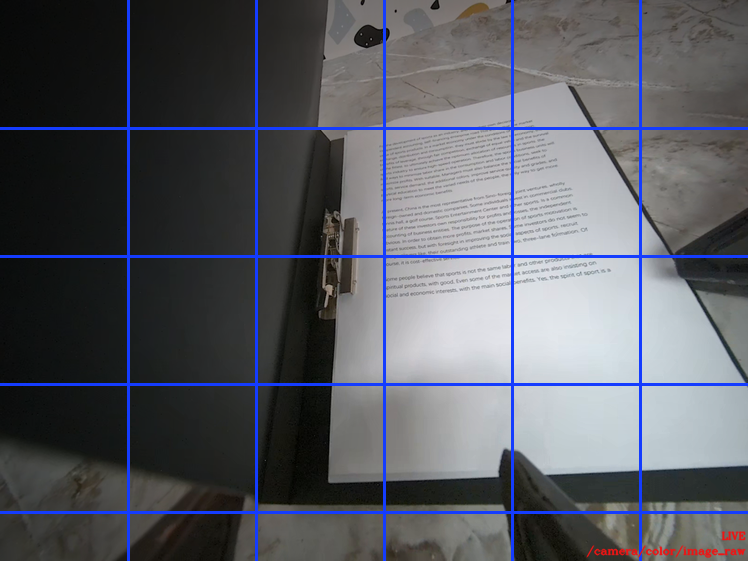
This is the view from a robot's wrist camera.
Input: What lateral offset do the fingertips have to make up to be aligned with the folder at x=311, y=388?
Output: Left 3.6 cm
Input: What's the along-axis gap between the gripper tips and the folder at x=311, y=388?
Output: 9.0 cm
